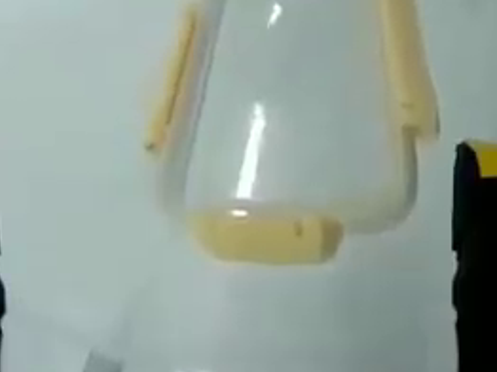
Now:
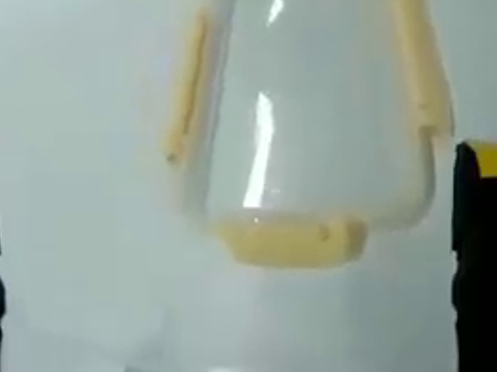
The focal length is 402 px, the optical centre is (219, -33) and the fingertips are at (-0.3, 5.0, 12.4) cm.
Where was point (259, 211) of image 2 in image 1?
[249, 202]
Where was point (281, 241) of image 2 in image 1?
[254, 237]
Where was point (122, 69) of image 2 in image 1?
[111, 61]
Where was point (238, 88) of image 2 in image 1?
[223, 82]
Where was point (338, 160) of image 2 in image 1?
[321, 156]
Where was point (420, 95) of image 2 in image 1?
[404, 95]
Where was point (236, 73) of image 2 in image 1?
[222, 67]
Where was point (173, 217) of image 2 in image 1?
[150, 209]
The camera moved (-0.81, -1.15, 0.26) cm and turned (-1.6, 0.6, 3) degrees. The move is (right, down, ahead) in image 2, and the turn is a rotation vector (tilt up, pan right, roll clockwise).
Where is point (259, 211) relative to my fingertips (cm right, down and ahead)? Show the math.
Same point in image 1: (249, 202)
Lens distortion: too large to triangulate
Estimated depth ≈ 18.2 cm
Right of the camera ≈ 2.1 cm
Down from the camera ≈ 12.8 cm
From the fingertips = (right, down, depth) − fingertips = (2.1, 12.8, 18.2) − (-0.3, 5.0, 12.4) = (2.4, 7.8, 5.8) cm
Would closing now pinch that exact spot? no
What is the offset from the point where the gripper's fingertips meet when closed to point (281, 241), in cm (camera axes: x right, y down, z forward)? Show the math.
Same point in image 1: (254, 237)
Lens distortion: too large to triangulate
Estimated depth ≈ 16.1 cm
Right of the camera ≈ 3.1 cm
Down from the camera ≈ 13.4 cm
From the fingertips = (right, down, depth) − fingertips = (3.1, 13.4, 16.1) − (-0.3, 5.0, 12.4) = (3.4, 8.4, 3.7) cm
Would closing now pinch that exact spot? no
